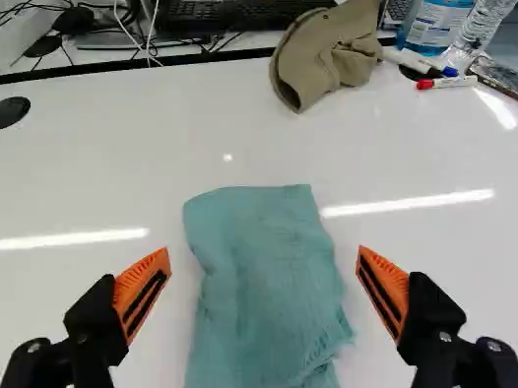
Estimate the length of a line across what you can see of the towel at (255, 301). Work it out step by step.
True size: about 16.2 cm
Endpoints: (197, 302), (344, 301)
Apparent size = sqrt((344 - 197)^2 + (302 - 301)^2) = 147 px
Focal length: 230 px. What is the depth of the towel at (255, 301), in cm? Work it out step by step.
Distance from the camera = focal length * true size / apparent size = 230 * 16.2 / 147 = 25.3 cm
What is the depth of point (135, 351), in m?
0.247
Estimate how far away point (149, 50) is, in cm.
50.7
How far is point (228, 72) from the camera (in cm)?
48.8
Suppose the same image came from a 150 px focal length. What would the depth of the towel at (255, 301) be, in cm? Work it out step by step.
Distance from the camera = focal length * true size / apparent size = 150 * 16.2 / 147 = 16.5 cm
